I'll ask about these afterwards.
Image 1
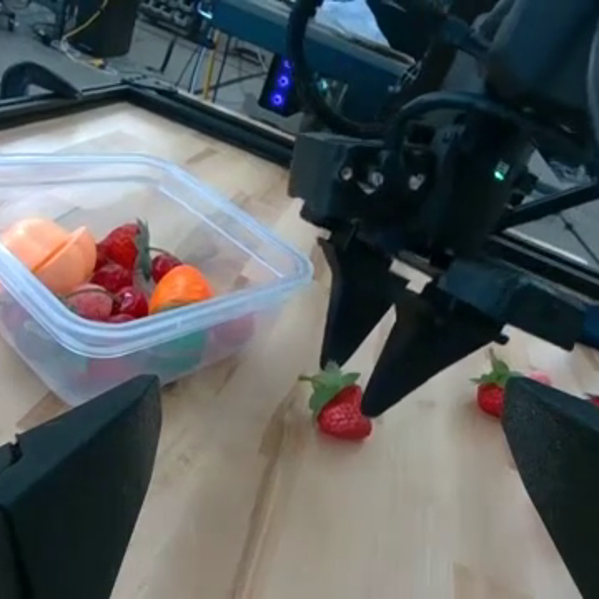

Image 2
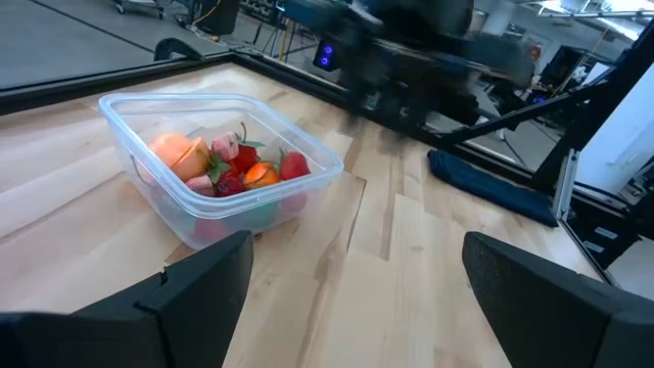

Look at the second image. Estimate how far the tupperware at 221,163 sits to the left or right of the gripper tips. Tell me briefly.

Probably 117 millimetres left.

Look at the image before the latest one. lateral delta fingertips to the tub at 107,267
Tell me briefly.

125 millimetres left.

